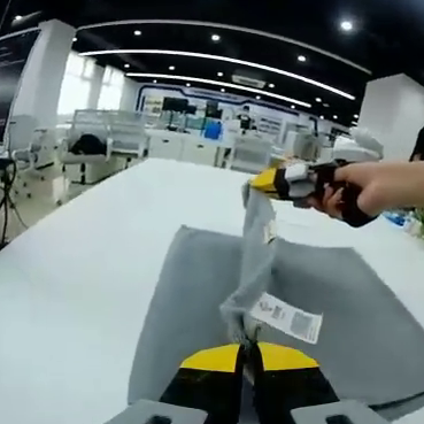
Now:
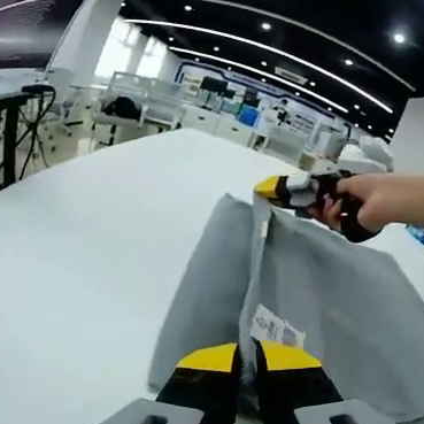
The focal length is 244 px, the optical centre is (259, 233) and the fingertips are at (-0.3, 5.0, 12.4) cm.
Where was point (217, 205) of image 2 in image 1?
[176, 237]
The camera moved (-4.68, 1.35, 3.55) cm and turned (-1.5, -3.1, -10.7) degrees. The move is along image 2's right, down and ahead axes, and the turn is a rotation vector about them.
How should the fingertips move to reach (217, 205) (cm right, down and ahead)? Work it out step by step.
Match in image 1: (176, 237)
Lens distortion: too large to triangulate
Depth by eye ≈ 36.8 cm
Right of the camera = (x - centre x) × depth / focal length = (217 - 259) × 36.8 / 244 = -6.3 cm
Down from the camera = (y - centre y) × depth / focal length = (205 - 233) × 36.8 / 244 = -4.2 cm
Offset = (right, down, depth) - fingertips = (-6.3, -4.2, 36.8) - (-0.3, 5.0, 12.4) = (-6.0, -9.2, 24.4) cm
Between the fingers? no
